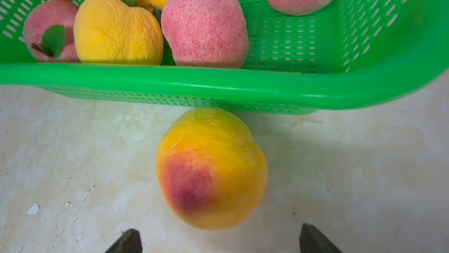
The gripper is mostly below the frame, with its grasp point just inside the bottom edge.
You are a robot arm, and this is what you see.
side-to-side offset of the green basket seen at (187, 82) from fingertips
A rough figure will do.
Left by 2 cm.
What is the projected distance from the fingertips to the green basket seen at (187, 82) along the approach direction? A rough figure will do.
~4 cm.
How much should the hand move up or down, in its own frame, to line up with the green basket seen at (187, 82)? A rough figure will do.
Up by 6 cm.
